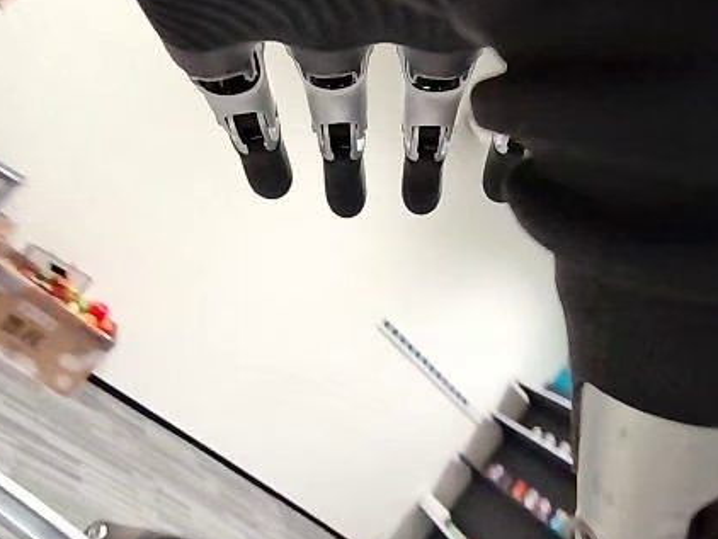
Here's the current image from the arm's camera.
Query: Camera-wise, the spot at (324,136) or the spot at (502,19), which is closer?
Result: the spot at (502,19)
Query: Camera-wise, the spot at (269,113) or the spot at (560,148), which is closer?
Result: the spot at (560,148)
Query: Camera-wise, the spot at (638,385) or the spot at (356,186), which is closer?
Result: the spot at (638,385)
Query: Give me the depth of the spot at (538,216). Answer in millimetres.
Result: 88 mm
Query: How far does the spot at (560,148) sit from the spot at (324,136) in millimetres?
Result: 124 mm
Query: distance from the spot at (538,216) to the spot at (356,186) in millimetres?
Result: 126 mm
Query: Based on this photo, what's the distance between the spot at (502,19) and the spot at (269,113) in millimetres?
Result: 109 mm
